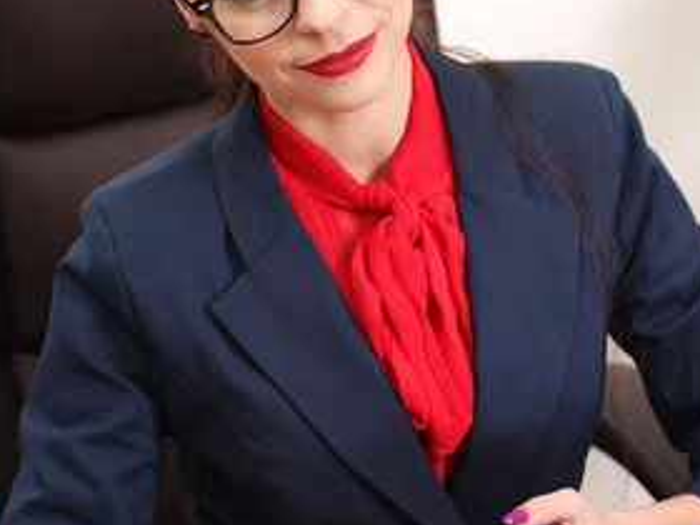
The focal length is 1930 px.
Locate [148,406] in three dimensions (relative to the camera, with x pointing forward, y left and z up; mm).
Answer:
(1493, 156, -111)

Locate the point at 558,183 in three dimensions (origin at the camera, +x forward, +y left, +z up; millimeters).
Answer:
(1569, -169, 64)

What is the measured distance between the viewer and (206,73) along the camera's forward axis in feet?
5.68

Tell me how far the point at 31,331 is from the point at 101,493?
420mm

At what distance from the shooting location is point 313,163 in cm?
152

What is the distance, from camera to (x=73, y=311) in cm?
149

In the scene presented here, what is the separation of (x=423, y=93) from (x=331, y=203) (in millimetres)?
123

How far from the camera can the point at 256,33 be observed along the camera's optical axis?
4.61ft

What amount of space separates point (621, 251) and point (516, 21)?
3.05 ft

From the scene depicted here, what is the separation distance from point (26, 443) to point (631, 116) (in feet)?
1.89

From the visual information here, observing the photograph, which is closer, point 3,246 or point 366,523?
point 366,523

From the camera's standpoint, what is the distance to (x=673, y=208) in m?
1.62

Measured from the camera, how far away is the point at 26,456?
4.76 feet

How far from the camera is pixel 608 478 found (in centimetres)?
256

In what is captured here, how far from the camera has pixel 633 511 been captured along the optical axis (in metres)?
1.35

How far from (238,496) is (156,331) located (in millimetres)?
161

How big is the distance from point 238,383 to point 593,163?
1.16 ft

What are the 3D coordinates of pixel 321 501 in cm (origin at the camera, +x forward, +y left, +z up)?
(150, 2, -19)

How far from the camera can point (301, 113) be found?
5.02 ft

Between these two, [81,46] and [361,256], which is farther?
[81,46]

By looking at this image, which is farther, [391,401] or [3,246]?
[3,246]
